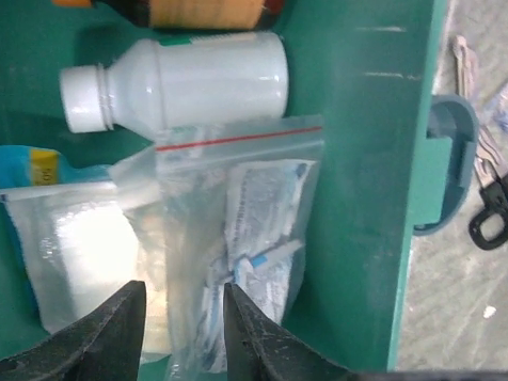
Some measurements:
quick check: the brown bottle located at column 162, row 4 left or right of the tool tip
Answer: Left
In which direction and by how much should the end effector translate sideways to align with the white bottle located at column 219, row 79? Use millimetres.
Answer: Right: 6 mm
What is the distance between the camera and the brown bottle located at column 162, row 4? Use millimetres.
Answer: 171 mm
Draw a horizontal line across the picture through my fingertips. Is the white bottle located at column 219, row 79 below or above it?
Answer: Above
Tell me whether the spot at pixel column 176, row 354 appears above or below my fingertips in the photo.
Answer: Below
